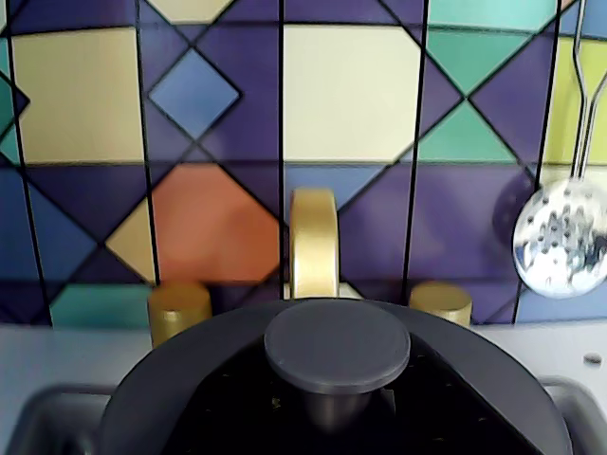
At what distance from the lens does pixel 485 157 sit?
26.8 centimetres

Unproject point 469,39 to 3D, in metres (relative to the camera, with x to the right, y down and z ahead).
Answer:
(0.058, -0.074, 0.245)

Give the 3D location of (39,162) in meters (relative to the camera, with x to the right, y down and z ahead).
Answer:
(-0.123, -0.026, 0.261)

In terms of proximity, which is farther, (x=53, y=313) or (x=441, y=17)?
(x=53, y=313)

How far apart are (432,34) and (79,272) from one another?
7.48 inches

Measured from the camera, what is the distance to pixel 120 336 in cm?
29.3

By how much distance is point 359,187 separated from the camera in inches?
10.62

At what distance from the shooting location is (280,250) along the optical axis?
0.924 feet

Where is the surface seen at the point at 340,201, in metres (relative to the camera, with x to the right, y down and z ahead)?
(0.007, -0.010, 0.272)

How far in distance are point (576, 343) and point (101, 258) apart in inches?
9.01

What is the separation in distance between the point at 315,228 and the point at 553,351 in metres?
0.148

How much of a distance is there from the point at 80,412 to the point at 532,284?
0.639 ft

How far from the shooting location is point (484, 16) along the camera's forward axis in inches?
9.52

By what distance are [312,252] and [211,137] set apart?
8.0cm

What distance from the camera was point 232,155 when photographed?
0.261 metres

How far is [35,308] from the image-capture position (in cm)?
29.3

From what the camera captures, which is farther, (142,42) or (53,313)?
(53,313)

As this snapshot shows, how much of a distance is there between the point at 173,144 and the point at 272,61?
55 millimetres

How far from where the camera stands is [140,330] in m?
0.298

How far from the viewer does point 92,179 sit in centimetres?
26.4

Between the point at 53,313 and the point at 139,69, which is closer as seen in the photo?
the point at 139,69
